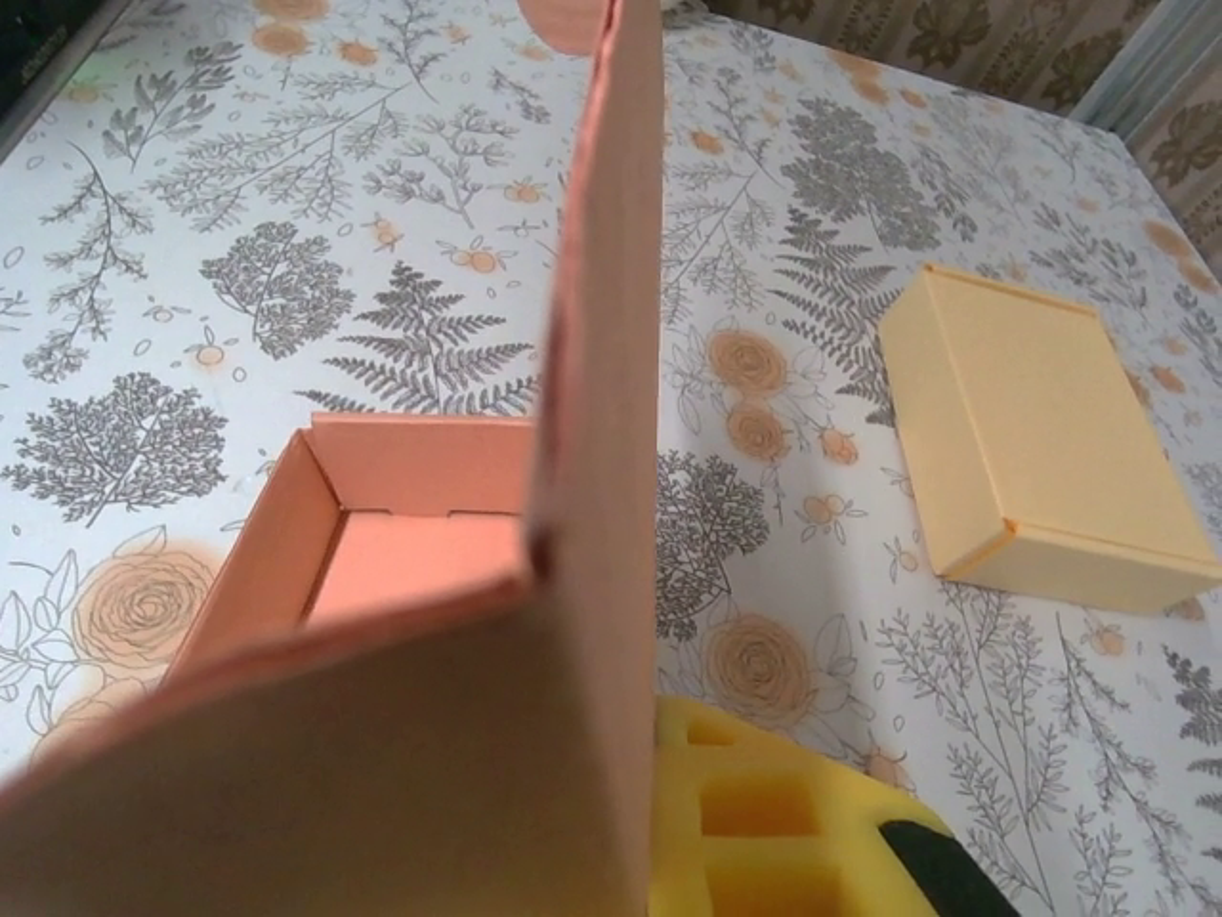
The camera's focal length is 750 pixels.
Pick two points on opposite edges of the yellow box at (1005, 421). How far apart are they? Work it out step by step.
Actual span ≈ 16.9 cm
Endpoints: (928, 266), (1097, 607)
Span in pixels = sqrt((1097 - 928)^2 + (607 - 266)^2) = 381 px
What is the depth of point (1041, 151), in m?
0.569
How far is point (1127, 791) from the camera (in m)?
0.272
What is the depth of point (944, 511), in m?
0.305
